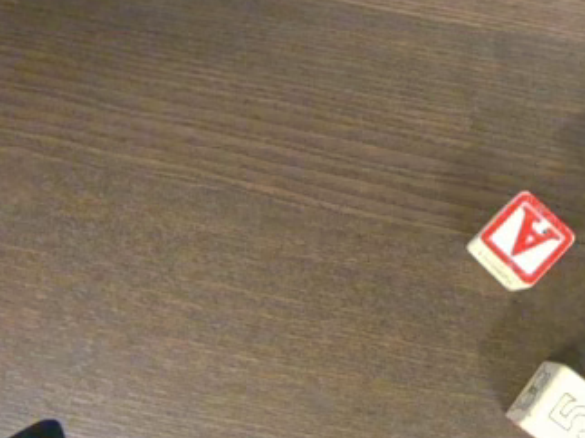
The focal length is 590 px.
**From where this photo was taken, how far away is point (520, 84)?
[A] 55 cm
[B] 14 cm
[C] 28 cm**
C

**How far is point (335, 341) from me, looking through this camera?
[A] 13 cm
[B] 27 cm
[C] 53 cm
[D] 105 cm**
B

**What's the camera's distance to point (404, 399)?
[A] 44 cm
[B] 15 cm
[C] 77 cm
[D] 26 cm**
D

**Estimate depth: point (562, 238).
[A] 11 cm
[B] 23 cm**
B

